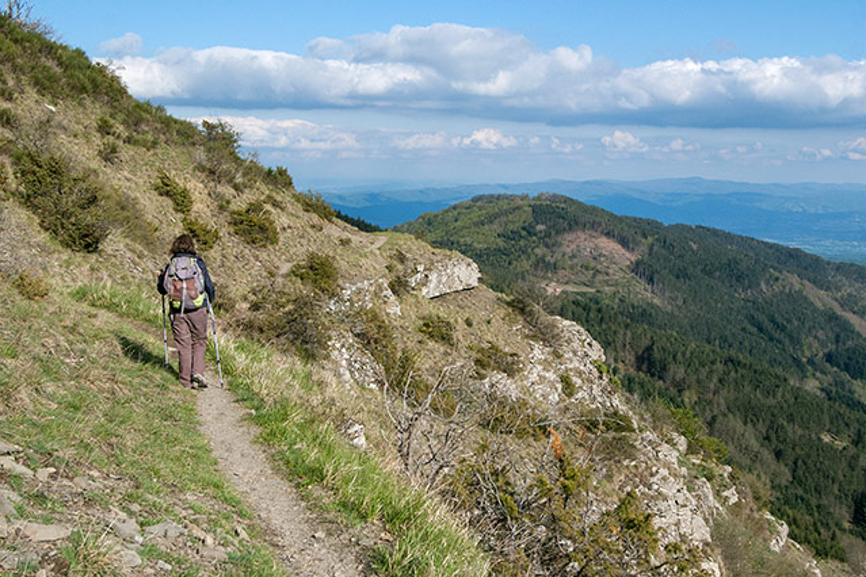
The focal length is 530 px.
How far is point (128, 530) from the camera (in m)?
4.07
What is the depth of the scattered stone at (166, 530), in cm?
432.0
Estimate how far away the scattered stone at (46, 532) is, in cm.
368.2
